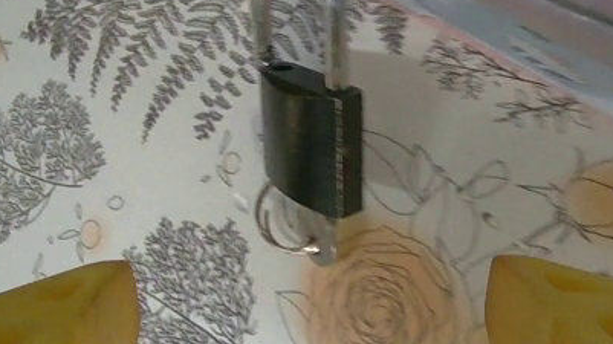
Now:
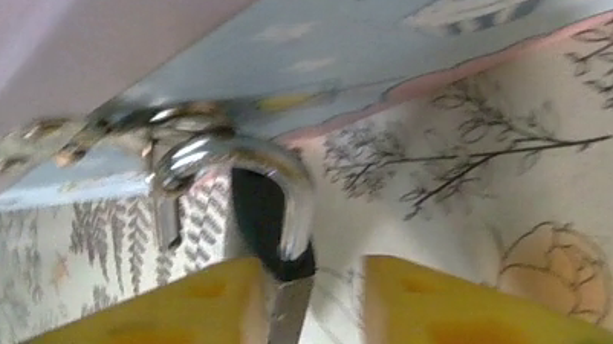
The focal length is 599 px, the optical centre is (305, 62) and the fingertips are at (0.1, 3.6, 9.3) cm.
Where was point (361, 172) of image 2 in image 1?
[465, 73]
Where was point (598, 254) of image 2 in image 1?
out of view
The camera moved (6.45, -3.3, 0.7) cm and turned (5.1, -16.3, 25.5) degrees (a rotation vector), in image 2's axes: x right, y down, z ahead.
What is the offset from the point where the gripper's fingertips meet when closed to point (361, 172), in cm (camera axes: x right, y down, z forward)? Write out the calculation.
Match in image 1: (465, 73)
Lens distortion: small
Corrected for the turn = (465, 73) rotated by (-5.1, 16.3, -25.5) degrees = (662, 10)
Shift in x = 662 − 361 = 301 px
Pixels from centre = 662 − 305 = 357 px
Depth = (focal length × move right − pixels from centre × move ahead) / shift = (599 × 6.45 − 357 × 0.7) / 301 = (3863.55 − 249.9) / 301 = 3613.65 / 301 = 12.0 cm
Right of the camera = (x − centre x) × depth / focal length = (361 − 305) × 12.0 / 599 = 1.1 cm
Down from the camera = (y − centre y) × depth / focal length = (172 − 62) × 12.0 / 599 = 2.2 cm
From the fingertips = (right, down, depth) − fingertips = (1.1, 2.2, 12.0) − (0.1, 3.6, 9.3) = (1.0, -1.4, 2.7) cm
Between the fingers? no
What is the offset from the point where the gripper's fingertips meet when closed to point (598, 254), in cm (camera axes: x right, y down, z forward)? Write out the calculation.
Match in image 1: out of view, so can't triangulate
Depth by eye ≈ 8.4 cm
Right of the camera = (x − centre x) × depth / focal length = (598 − 305) × 8.4 / 599 = 4.1 cm
Down from the camera = (y − centre y) × depth / focal length = (254 − 62) × 8.4 / 599 = 2.7 cm
From the fingertips = (right, down, depth) − fingertips = (4.1, 2.7, 8.4) − (0.1, 3.6, 9.3) = (4.0, -0.9, -0.9) cm
Between the fingers? maybe
